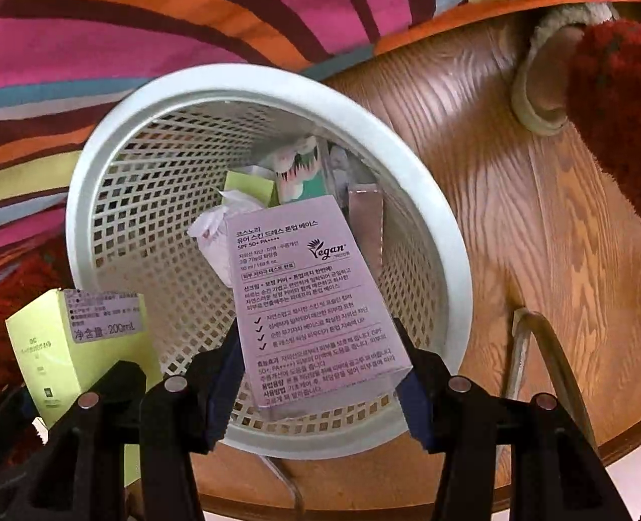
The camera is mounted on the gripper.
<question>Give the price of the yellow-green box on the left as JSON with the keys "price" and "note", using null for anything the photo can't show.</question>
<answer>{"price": null, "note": "The price can't be told from the photo."}</answer>
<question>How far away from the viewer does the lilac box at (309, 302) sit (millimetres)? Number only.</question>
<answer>102</answer>
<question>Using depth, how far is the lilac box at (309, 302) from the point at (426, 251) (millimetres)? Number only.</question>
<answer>69</answer>
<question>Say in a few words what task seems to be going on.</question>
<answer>Moving boxes into or out of a basket</answer>
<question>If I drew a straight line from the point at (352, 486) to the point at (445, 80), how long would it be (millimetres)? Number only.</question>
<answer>835</answer>
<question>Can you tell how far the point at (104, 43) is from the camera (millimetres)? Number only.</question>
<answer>64</answer>
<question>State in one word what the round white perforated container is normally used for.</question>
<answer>Storage</answer>
